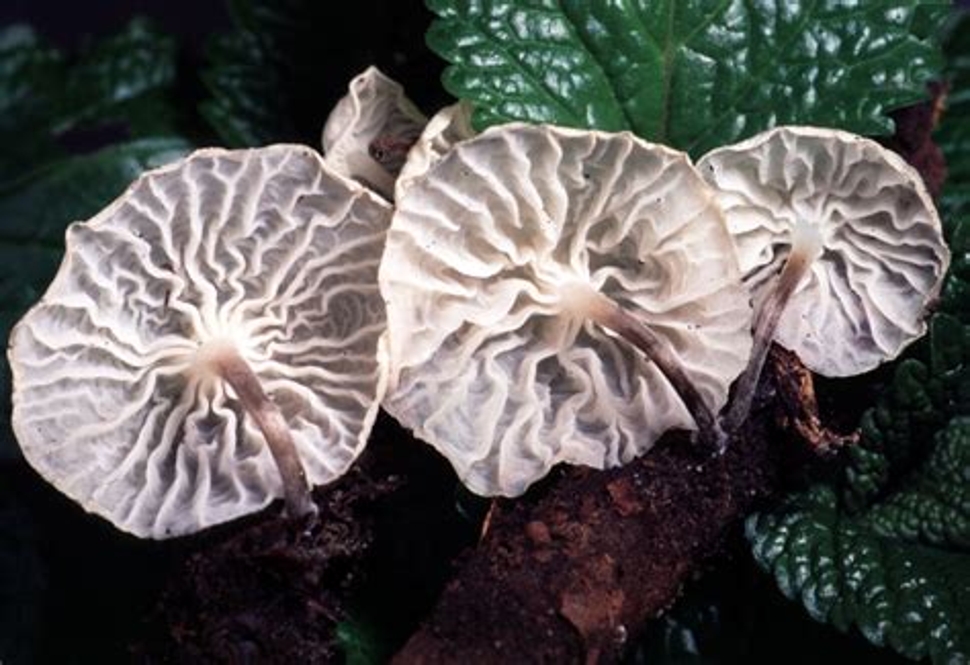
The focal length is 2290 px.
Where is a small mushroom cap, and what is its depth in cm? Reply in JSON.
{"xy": [191, 305], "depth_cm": 16.4}
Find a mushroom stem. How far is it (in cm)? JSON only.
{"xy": [770, 322], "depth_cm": 16.4}
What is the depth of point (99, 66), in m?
0.21
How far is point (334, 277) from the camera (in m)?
0.17
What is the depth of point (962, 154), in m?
0.19
